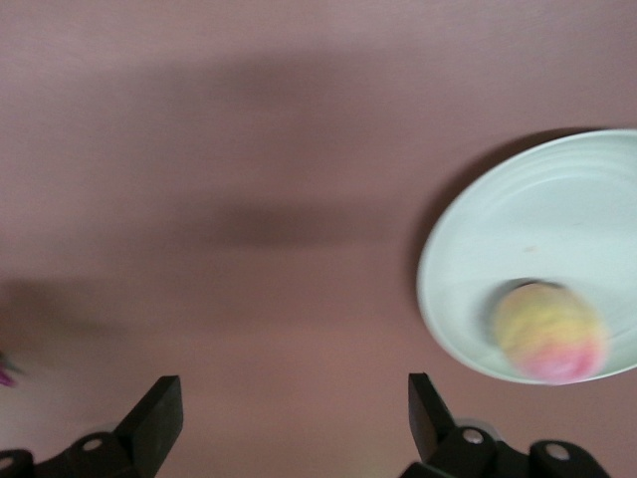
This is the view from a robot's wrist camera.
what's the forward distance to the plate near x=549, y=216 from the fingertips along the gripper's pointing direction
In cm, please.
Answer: 13.3 cm
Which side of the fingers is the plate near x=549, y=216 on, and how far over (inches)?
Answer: Right by 7.3 in
